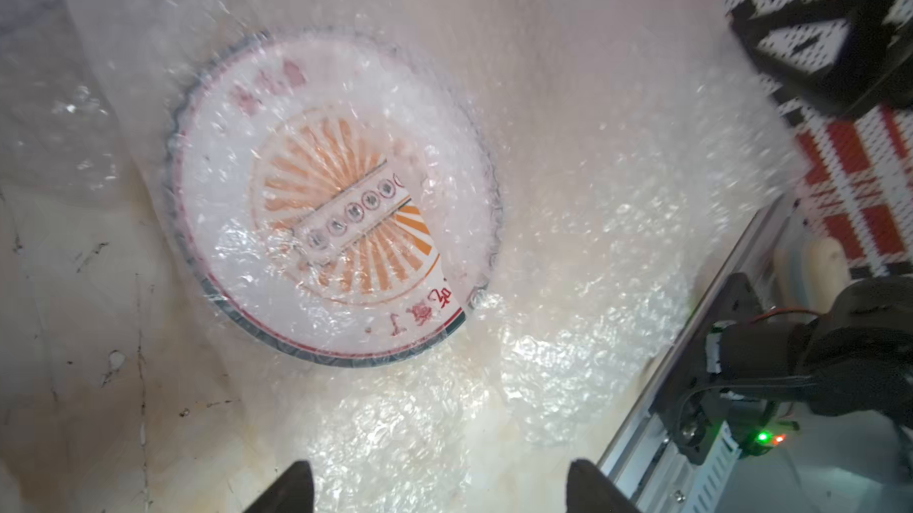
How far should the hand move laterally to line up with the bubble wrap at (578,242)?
right by 11 centimetres
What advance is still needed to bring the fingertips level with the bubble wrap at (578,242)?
approx. 19 centimetres
